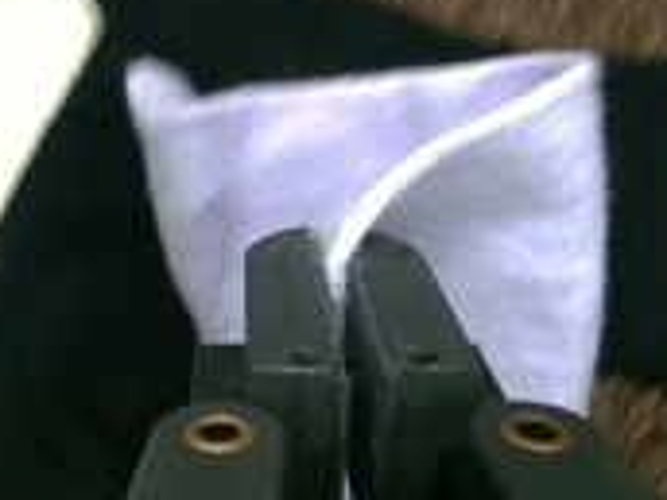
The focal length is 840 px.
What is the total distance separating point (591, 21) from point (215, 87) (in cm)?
10.5

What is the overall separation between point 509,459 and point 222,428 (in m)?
0.02

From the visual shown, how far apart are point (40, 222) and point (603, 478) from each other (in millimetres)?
117

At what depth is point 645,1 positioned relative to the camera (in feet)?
0.70

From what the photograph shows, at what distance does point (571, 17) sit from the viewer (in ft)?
0.69

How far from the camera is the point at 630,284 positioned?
17.6 cm

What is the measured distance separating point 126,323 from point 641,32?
0.14 m

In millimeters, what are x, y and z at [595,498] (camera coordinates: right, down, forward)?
(19, 19, 65)

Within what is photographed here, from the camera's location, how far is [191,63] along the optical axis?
15.1 cm

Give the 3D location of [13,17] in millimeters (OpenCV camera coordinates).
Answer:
(-69, -50, 175)

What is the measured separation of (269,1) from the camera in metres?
0.16

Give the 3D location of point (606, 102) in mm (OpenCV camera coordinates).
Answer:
(58, -32, 189)

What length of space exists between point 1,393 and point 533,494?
0.12 metres

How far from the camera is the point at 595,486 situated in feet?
0.22

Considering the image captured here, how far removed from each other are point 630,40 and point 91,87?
0.429ft

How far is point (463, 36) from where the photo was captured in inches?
7.50

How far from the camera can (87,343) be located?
0.15 meters

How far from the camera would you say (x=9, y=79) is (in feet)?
0.56
